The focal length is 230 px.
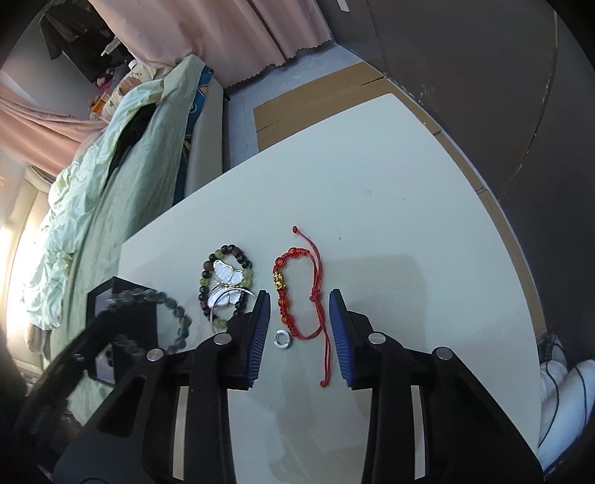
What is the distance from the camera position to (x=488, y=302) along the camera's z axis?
0.326 ft

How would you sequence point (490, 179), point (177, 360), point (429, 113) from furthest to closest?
1. point (429, 113)
2. point (490, 179)
3. point (177, 360)

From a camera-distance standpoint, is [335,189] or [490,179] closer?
[335,189]

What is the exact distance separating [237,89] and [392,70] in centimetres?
110.1

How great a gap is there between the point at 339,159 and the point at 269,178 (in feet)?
0.222

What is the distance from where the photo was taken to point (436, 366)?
0.197ft

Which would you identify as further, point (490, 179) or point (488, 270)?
point (490, 179)

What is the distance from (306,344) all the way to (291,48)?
160.7 centimetres

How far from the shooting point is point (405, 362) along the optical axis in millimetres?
63

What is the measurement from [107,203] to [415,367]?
2.268 feet

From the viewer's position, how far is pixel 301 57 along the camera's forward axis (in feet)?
3.961

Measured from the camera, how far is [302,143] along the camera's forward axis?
0.688ft

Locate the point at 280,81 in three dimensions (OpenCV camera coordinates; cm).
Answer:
(-10.5, -95.7, 115.4)

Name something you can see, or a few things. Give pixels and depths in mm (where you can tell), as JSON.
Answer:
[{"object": "small silver ring", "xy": [283, 340]}, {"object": "multicolour bead bracelet", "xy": [245, 274]}, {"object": "red cord bracelet", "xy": [286, 294]}, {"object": "butterfly pendant", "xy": [225, 281], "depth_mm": 185}]

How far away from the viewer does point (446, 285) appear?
0.117 metres

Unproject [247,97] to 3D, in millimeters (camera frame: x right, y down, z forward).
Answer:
(-318, -894, 1227)

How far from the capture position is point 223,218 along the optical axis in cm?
21.7

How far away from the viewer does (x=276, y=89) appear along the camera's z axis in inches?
44.41
